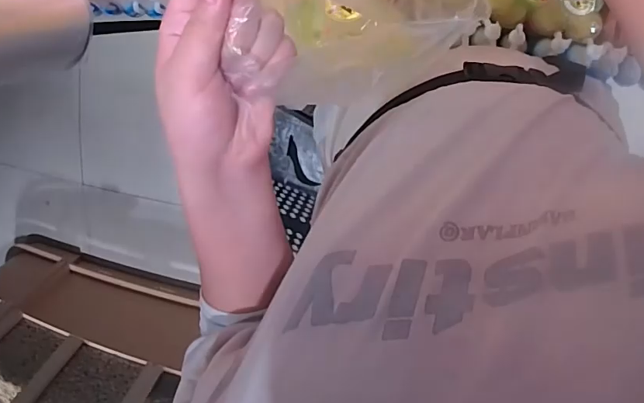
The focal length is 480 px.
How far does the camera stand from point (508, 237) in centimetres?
24.8

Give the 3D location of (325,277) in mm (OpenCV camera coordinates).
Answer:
(1, 42, 265)

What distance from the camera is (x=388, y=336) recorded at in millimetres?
225

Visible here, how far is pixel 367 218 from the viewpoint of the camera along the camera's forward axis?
0.935ft

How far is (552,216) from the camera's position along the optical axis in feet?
0.79

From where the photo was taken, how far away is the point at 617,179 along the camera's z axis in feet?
0.83

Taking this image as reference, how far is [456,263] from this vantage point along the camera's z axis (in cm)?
24.2

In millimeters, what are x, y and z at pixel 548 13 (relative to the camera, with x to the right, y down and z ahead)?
(295, -252, 549)

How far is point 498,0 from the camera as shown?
516 millimetres

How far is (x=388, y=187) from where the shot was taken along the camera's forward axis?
0.987ft

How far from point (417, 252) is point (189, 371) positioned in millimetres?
216

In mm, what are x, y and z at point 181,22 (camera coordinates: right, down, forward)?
(-82, -94, 244)

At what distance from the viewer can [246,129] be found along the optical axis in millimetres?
290
